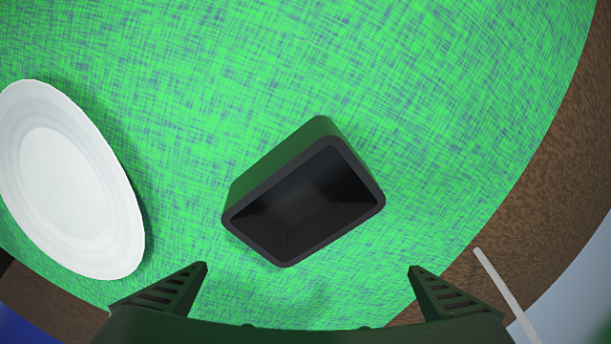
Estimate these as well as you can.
Question: Distance between the plate at 67,183 and the tray at 303,195 please
Roughly is fine. Use a full sentence.
Answer: The distance separating the plate at 67,183 and the tray at 303,195 is roughly 0.24 m.

Question: How far does the camera sit from the tray at 303,195? Roughly is fine. Use a full sentence.
Answer: The z-distance from the camera to the tray at 303,195 is 0.22 m.

Question: Which is at a greater distance from the camera, the spot at pixel 79,75 or the plate at 67,183? Use a full sentence.
Answer: Comparing the spot at pixel 79,75 with the plate at 67,183, the object at greater depth is the plate at 67,183.

Question: closer one? the spot at pixel 399,150 / the spot at pixel 520,259
Use a full sentence.
Answer: Between the spot at pixel 399,150 and the spot at pixel 520,259, the one more in the foreground is the spot at pixel 399,150.

Question: What's the range from the camera to the spot at pixel 100,183? Roughly is fine. Use a full sentence.
Answer: From the viewpoint of this photo, the spot at pixel 100,183 is 0.20 m away.

Question: How far does the spot at pixel 527,114 sit from the spot at pixel 34,268? Roughly is fine. Use a full sentence.
Answer: The Euclidean distance from the spot at pixel 34,268 to the spot at pixel 527,114 measures 0.75 m.

Question: Is it the case that the spot at pixel 34,268 is closer to the camera than the spot at pixel 454,11? (Y/N)
Answer: N

Question: Report the depth value at the spot at pixel 527,114. Roughly is fine. Use a full sentence.
Answer: The photo places the spot at pixel 527,114 at a depth of 0.20 m.

